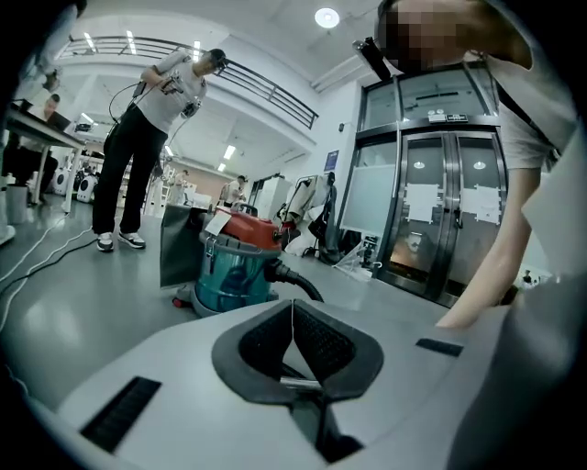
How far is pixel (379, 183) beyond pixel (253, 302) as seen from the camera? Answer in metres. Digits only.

1.687

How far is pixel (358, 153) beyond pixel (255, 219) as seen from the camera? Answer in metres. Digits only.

2.142

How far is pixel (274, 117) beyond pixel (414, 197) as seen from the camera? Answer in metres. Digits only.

0.841

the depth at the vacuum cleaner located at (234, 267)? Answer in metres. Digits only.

0.399

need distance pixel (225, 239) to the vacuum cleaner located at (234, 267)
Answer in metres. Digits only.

0.091

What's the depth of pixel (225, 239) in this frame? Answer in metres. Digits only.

0.394

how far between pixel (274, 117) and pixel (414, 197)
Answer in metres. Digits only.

3.054

